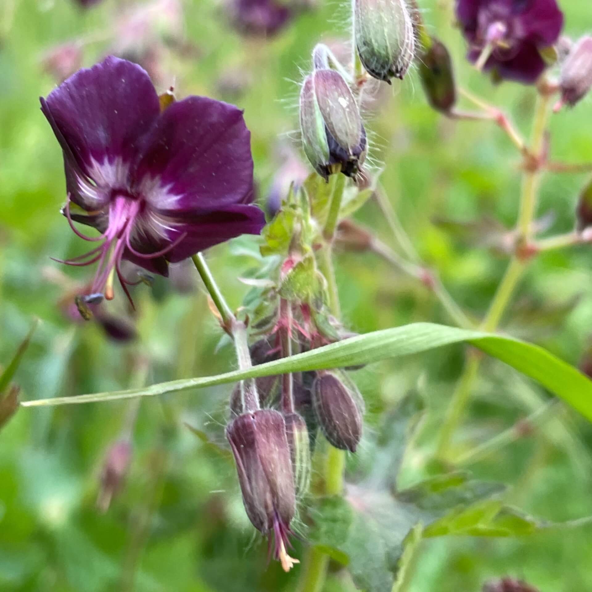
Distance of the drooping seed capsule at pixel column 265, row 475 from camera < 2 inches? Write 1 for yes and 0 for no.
0
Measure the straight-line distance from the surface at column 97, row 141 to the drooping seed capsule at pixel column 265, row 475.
1.5 inches.
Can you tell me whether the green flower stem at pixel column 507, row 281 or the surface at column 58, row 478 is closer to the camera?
The green flower stem at pixel column 507, row 281.
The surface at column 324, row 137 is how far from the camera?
4.4 inches.
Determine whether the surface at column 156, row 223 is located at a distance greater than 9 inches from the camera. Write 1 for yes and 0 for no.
0
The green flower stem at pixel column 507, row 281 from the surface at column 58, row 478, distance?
3.6 inches.
